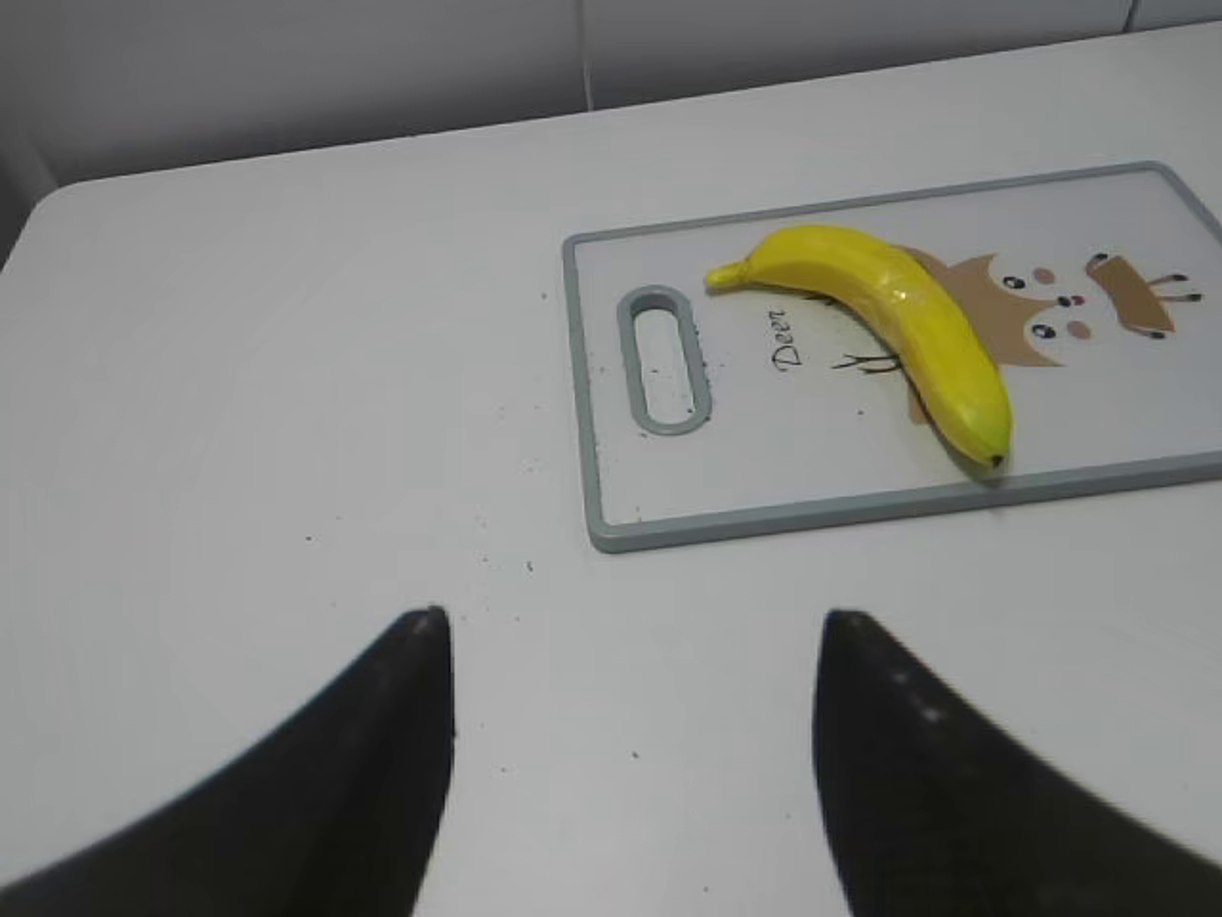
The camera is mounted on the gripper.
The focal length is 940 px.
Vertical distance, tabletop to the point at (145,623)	0.0 centimeters
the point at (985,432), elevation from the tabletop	3.3 centimeters
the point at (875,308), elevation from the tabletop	2.8 centimeters
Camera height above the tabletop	34.3 centimeters
